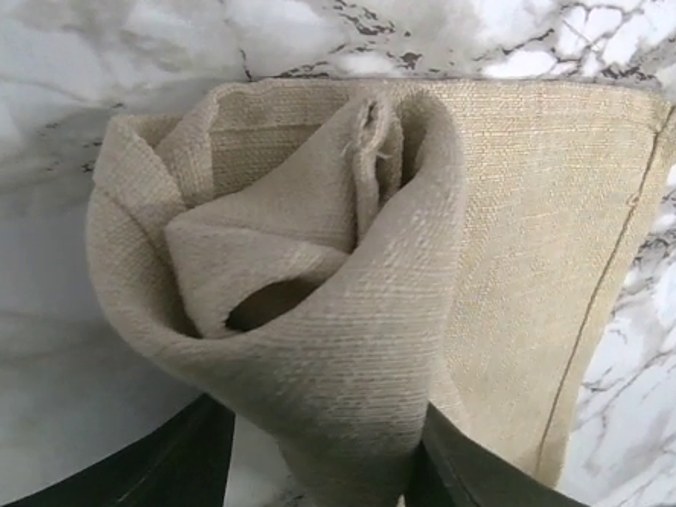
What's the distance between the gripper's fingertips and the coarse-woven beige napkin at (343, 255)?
60 mm
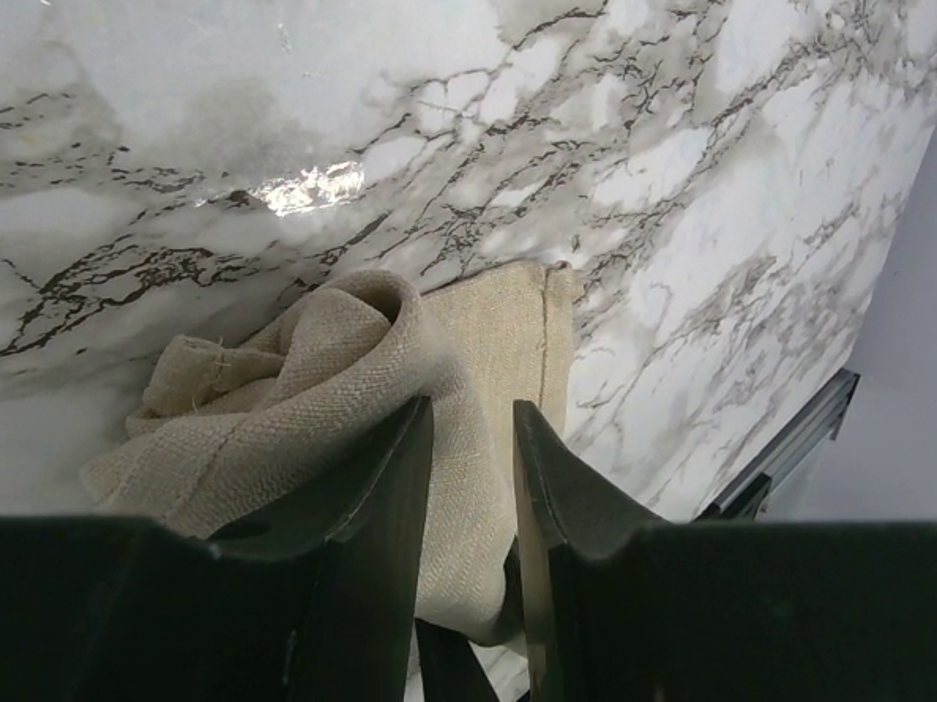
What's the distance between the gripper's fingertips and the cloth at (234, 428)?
55 mm
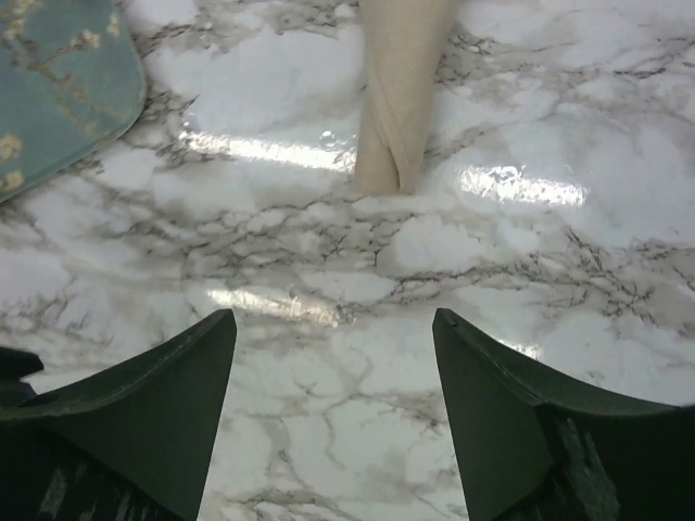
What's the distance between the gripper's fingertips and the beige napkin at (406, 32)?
206 mm
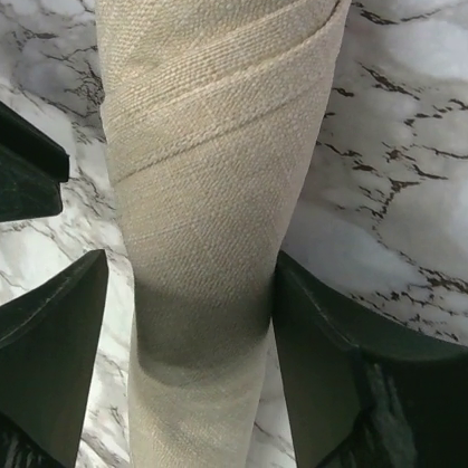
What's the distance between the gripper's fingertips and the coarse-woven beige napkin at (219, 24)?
83 mm
